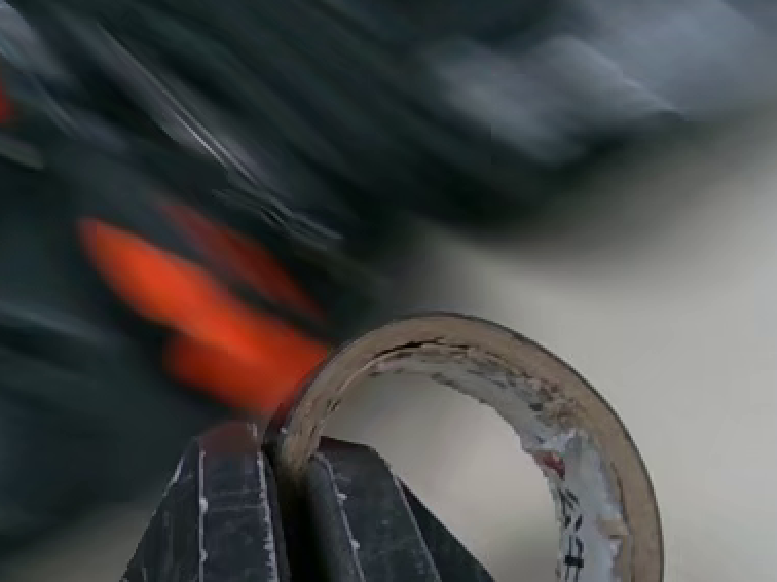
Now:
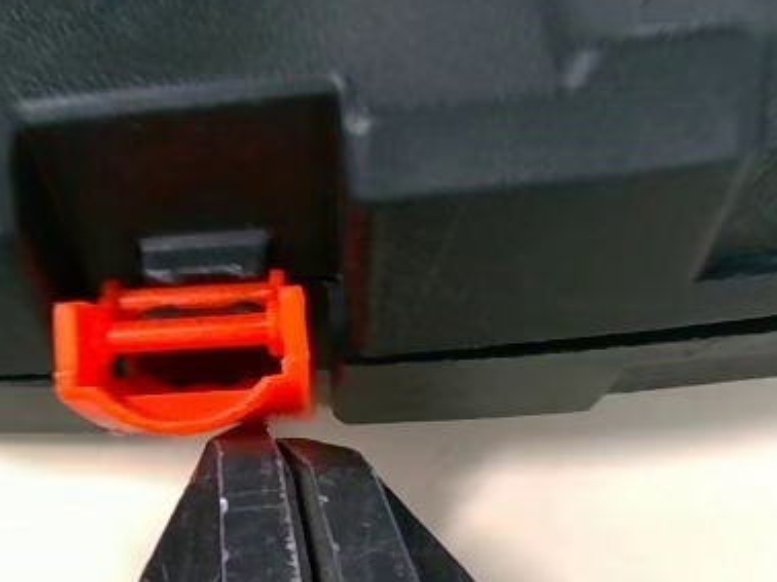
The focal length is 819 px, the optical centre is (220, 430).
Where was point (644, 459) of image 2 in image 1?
out of view
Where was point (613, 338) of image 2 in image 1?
moved
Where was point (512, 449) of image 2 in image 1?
out of view
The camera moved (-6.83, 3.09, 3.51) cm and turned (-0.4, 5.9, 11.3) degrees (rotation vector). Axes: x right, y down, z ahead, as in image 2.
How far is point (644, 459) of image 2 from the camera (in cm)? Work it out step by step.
Same point in image 1: out of view, so can't triangulate
Depth ≈ 12.1 cm
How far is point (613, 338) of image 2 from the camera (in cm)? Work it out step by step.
Same point in image 1: it moved, so can't triangulate
Depth ≈ 9.1 cm
